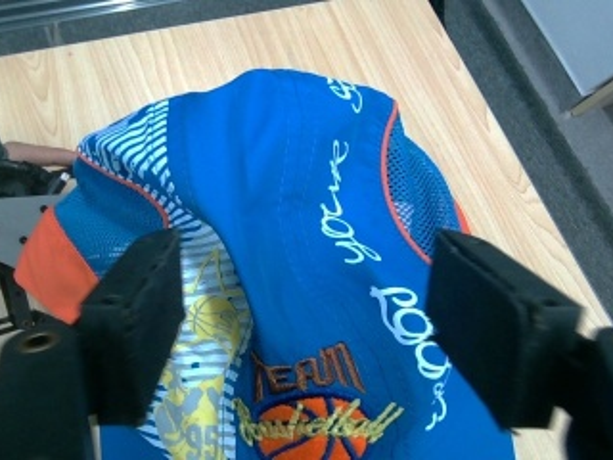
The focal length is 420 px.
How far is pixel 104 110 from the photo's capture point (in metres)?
0.39

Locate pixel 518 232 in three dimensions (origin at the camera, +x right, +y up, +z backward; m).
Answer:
(0.226, -0.003, -0.468)

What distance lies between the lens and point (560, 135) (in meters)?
1.35

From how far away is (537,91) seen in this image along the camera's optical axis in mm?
1363

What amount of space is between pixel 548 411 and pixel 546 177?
1.40 m

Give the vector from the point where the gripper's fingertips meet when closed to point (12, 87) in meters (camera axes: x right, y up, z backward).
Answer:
(-0.282, 0.144, -0.262)

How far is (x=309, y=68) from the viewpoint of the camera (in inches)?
18.39

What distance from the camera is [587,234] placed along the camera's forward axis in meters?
1.26

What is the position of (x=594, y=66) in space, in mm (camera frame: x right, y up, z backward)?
(818, 468, -1260)

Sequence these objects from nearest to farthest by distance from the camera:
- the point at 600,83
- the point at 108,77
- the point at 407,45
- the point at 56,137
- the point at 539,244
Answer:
the point at 56,137
the point at 108,77
the point at 539,244
the point at 407,45
the point at 600,83

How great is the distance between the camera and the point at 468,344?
0.09 meters

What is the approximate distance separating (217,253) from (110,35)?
1213 millimetres

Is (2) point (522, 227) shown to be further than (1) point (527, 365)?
Yes

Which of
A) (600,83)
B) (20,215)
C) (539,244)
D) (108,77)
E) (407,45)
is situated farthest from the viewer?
(600,83)

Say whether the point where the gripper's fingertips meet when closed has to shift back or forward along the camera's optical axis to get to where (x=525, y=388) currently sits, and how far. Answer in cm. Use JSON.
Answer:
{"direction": "back", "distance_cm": 4.1}

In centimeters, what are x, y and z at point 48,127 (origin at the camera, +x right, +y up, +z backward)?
(-24.4, 9.7, -37.2)

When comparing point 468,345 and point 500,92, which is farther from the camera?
point 500,92

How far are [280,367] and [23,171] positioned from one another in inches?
8.36

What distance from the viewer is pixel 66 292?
16.2cm

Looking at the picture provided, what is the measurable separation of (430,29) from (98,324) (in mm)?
566

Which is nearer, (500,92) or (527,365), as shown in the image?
(527,365)

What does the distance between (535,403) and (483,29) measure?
1.61 meters

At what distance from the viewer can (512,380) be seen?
7.3cm

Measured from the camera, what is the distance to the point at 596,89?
128.3cm

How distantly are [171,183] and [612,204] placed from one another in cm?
149.7

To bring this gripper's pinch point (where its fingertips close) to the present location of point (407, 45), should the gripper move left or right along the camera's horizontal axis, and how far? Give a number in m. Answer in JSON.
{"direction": "right", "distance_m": 0.121}

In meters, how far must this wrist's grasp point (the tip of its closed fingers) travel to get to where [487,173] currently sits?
0.43
